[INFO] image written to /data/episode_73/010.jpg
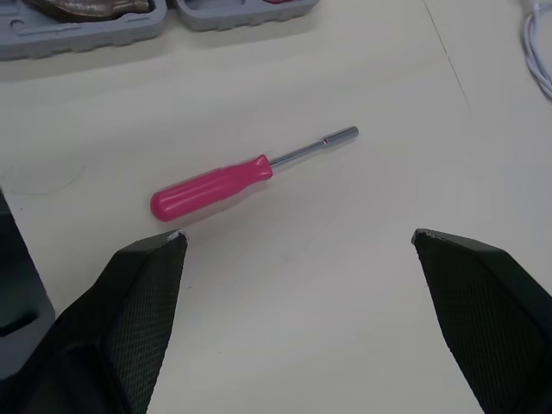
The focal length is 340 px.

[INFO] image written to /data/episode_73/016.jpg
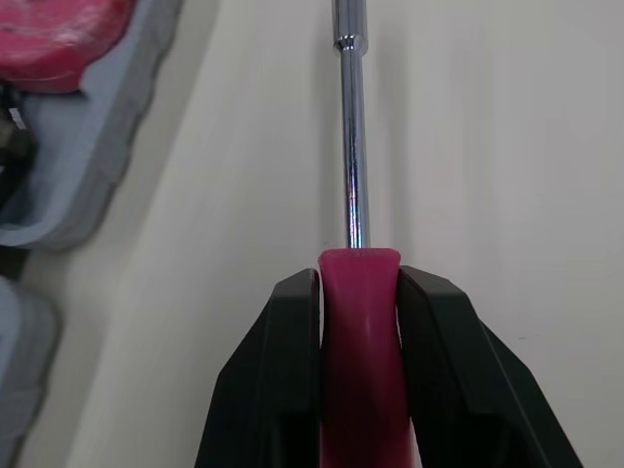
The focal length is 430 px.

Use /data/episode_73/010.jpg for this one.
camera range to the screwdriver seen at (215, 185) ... 8.7 inches
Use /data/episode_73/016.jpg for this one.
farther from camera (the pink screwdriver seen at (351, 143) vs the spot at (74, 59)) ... the spot at (74, 59)
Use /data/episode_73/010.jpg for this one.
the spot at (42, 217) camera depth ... 8.1 inches
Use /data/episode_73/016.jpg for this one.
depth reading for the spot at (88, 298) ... 5.2 inches
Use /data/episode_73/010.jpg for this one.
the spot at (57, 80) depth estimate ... 8.4 inches
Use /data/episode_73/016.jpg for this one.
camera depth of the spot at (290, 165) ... 5.5 inches
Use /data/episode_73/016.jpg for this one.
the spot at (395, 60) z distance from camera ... 5.8 inches
